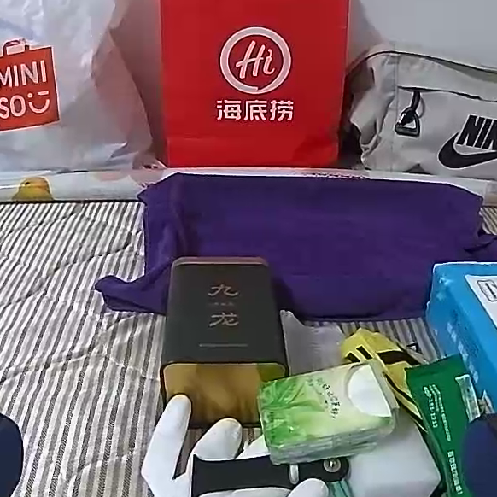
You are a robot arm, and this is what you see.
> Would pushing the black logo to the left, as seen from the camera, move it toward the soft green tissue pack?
Yes
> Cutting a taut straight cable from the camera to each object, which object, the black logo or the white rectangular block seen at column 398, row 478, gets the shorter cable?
The white rectangular block
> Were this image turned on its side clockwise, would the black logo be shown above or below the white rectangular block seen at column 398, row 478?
Below
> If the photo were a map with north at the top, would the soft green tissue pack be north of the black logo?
No
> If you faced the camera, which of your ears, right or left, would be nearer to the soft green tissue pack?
Left
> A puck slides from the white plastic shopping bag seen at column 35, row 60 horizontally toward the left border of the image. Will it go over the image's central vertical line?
No
